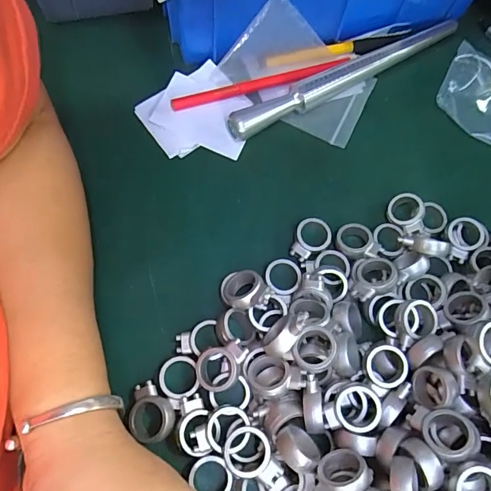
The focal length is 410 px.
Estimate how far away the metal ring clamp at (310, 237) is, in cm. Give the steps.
Edge pixels: (306, 218), (306, 260)
Actual span ~ 3.0 cm
Span in the image = 260 - 218 = 42 px
Depth = focal length * actual span / span in the image = 410 * 3.0 / 42 = 29.3 cm
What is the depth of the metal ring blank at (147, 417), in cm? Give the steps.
Edge pixels: (149, 380), (149, 445)
Actual span ~ 3.9 cm
Span in the image = 445 - 380 = 65 px
Depth = focal length * actual span / span in the image = 410 * 3.9 / 65 = 24.6 cm
